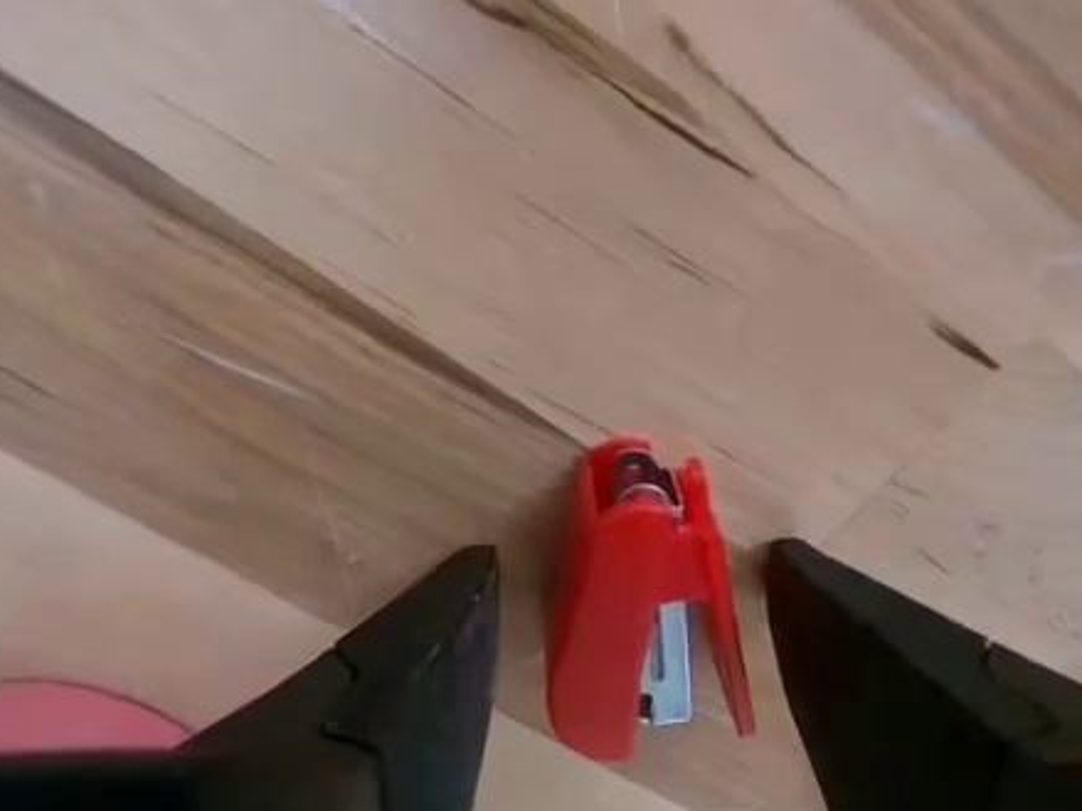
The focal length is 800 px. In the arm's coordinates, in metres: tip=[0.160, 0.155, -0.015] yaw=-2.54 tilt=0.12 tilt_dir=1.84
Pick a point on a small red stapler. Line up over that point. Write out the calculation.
Small red stapler: at (637, 597)
Going straight down, the gripper lands at: (651, 574)
Error right in the picture ≈ -0.003 m
Error up in the picture ≈ 0.007 m (measured parallel to the ground, though from here the point appears below the landing spot)
Picture right, in the arm's axes = (cos(yaw), sin(yaw)) = (cos(-2.54), sin(-2.54)) = (-0.824, -0.566)
Picture up, in the arm's axes = (-sin(yaw), cos(yaw)) = (0.566, -0.824)
Move = error right * picture right + error up * picture up = -0.003 * (-0.824, -0.566) + 0.007 * (0.566, -0.824) = (0.006, -0.004) m
Goal = tip + move = (0.160, 0.155) + (0.006, -0.004) = (0.166, 0.151) m
Length of the move = sqrt(0.006^2 + (-0.004)^2) = 0.007 m
Already lined up (within 0.02 m)? 0.007 < 0.02, so yes
